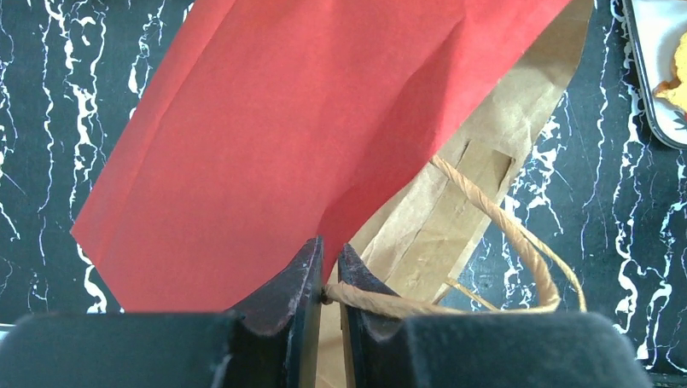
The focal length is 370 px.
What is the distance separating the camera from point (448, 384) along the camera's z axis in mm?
30

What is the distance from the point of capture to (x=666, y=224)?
42.4 centimetres

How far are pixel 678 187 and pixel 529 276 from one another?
0.647ft

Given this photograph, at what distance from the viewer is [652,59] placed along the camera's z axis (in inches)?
15.73

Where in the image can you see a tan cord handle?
(514,232)

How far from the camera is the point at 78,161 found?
39.2 cm

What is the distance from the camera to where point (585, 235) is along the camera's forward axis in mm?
421

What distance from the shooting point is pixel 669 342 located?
0.432 metres

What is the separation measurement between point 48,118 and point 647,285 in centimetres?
69.7

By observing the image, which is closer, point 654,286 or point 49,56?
point 49,56

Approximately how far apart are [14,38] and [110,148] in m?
0.151

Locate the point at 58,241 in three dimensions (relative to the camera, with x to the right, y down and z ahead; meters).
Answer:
(-0.315, 0.053, 0.395)

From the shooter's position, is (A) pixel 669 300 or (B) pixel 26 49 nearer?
(B) pixel 26 49

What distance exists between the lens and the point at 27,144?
388mm

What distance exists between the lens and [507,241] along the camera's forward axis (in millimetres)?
418

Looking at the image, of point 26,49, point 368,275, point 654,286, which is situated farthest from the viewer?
point 654,286

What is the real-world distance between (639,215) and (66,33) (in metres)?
0.662

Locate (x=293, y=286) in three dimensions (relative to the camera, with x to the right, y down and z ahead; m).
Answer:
(-0.013, 0.024, 0.093)
